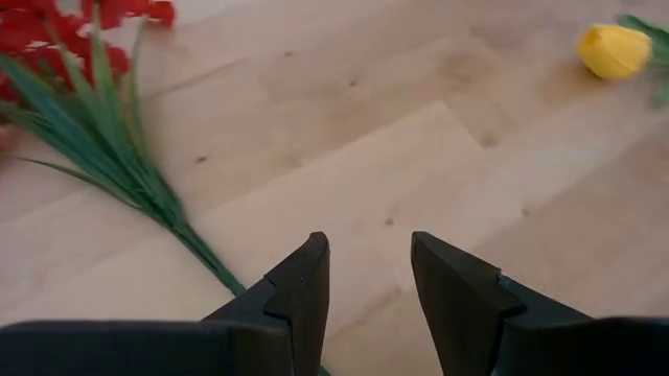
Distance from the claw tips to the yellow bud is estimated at 9.4 inches.
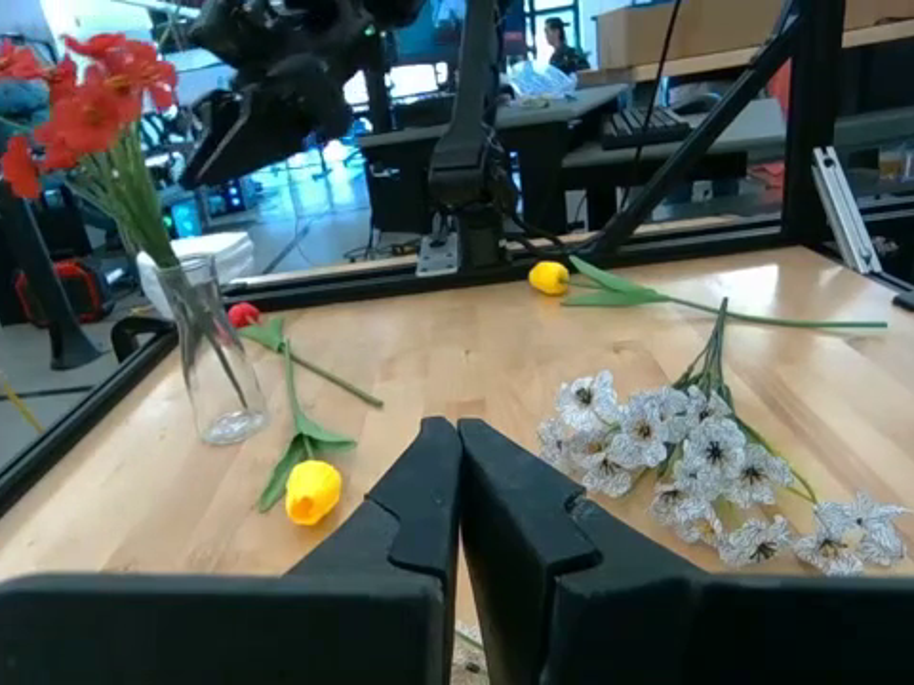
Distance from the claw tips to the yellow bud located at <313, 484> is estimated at 10.6 inches.
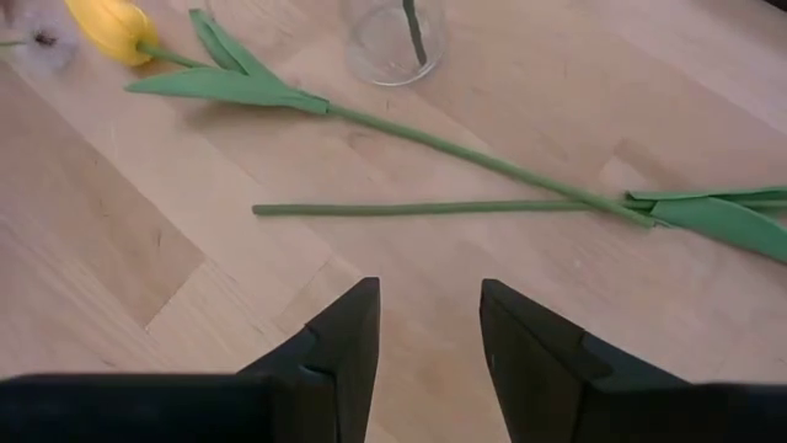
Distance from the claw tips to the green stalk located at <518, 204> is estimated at 4.2 inches.
